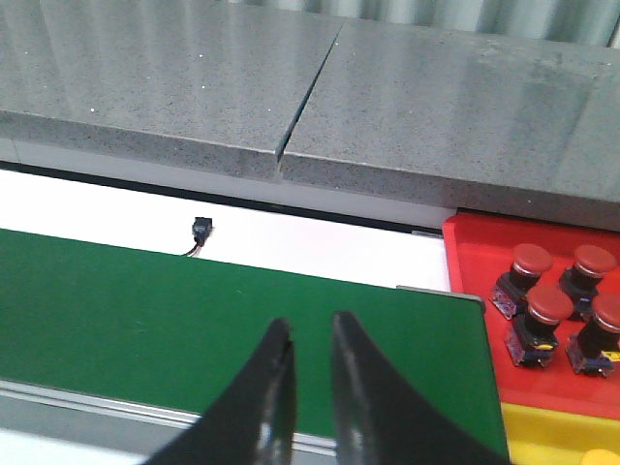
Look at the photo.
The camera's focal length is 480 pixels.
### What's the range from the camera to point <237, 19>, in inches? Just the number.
37.7

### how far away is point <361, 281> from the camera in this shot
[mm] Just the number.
534

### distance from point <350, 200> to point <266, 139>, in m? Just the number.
0.127

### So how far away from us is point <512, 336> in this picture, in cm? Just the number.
45.8

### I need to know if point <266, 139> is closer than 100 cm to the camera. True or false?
true

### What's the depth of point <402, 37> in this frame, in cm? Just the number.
94.5

